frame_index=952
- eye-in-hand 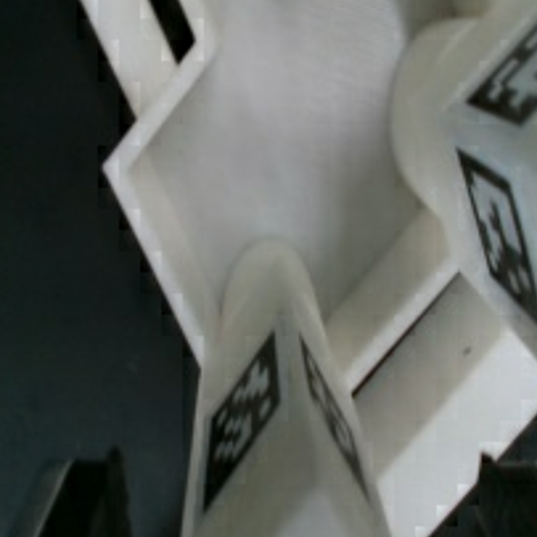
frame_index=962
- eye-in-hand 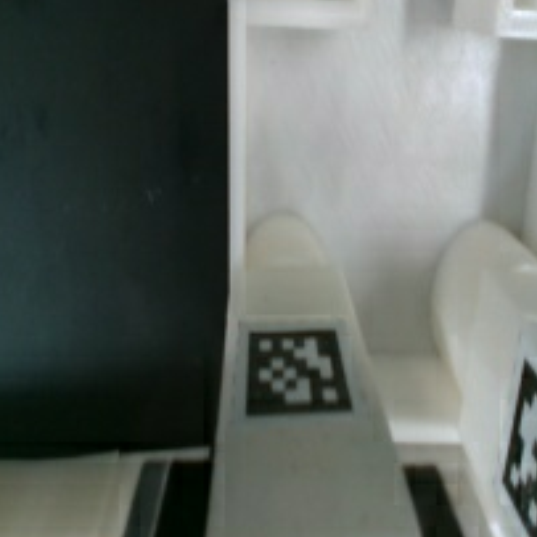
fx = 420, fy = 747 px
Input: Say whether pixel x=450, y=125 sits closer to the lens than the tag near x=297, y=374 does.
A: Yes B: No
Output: B
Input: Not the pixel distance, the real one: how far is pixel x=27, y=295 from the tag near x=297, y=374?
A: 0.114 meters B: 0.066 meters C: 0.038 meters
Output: A
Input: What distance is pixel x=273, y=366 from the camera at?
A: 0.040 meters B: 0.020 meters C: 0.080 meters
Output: C
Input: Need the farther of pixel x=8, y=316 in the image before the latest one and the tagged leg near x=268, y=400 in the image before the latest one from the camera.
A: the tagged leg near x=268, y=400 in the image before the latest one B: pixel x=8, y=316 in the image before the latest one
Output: B
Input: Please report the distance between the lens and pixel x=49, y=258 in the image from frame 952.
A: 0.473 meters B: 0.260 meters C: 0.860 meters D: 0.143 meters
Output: D
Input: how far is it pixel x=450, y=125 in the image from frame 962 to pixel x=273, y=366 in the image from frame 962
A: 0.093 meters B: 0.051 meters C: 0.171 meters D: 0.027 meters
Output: A
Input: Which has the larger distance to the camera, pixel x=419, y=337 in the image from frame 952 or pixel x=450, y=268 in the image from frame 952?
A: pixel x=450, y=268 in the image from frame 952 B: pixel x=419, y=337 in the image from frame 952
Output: B
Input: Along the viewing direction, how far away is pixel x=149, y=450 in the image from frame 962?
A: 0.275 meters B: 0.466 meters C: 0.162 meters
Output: C
